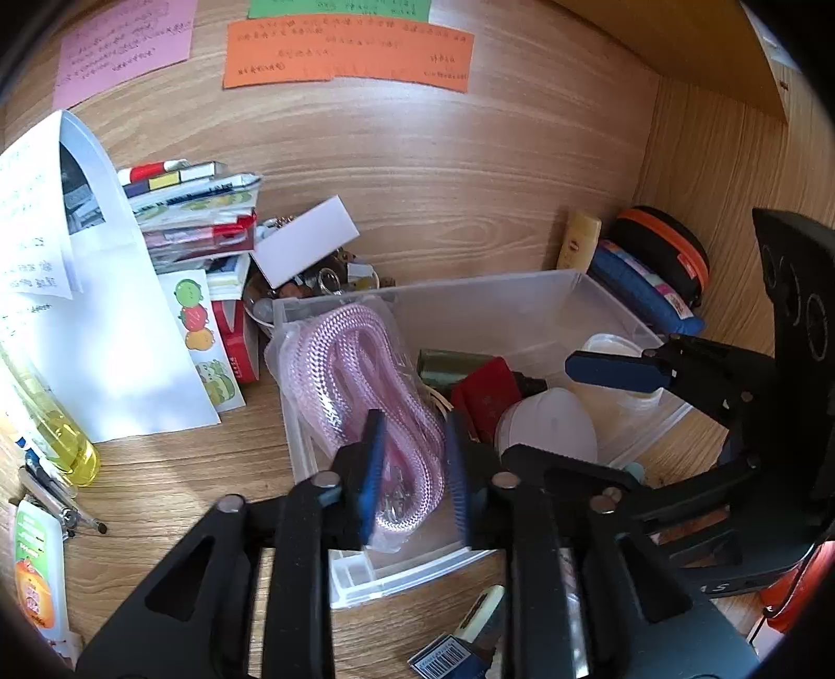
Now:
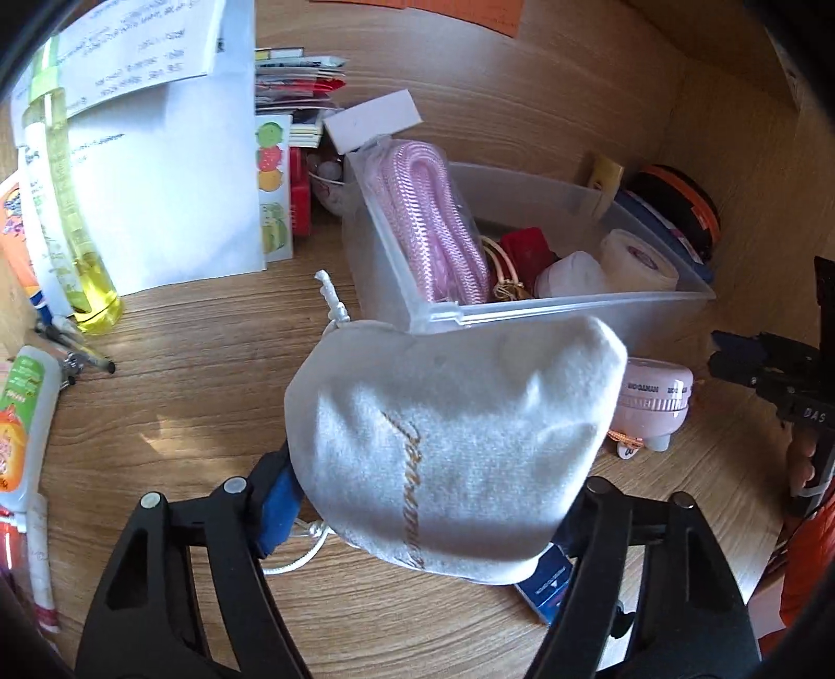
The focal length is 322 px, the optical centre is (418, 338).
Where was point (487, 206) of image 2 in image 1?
[445, 322]
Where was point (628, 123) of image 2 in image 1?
[603, 165]
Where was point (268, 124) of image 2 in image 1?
[183, 281]
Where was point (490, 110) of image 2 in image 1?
[447, 185]
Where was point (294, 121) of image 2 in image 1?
[210, 272]
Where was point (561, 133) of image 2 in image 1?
[530, 194]
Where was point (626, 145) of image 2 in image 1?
[602, 190]
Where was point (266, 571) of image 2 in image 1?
out of view
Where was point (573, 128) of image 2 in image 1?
[542, 185]
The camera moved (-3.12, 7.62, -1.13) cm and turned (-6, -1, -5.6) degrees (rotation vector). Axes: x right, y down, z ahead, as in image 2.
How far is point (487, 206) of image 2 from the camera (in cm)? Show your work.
In image 1: (445, 322)
Lens distortion: too large to triangulate
Estimated depth ≈ 25.1 cm
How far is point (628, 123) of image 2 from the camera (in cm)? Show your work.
In image 1: (603, 165)
Lens distortion: too large to triangulate
Estimated depth ≈ 31.6 cm
